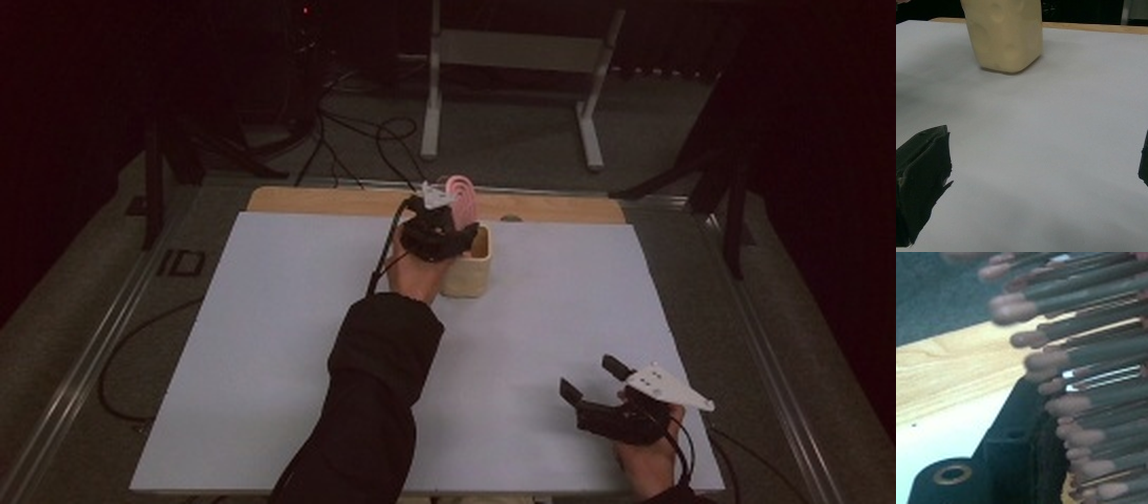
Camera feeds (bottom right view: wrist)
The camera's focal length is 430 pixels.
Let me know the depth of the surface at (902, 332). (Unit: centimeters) 129.3 cm
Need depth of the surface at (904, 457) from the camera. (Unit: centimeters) 26.2 cm
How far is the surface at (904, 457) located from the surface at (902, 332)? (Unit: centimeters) 107.8 cm
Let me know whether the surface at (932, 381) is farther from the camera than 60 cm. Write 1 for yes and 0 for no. 0
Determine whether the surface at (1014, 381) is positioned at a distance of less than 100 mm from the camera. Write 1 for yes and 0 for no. 0
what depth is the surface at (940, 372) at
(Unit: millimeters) 338 mm
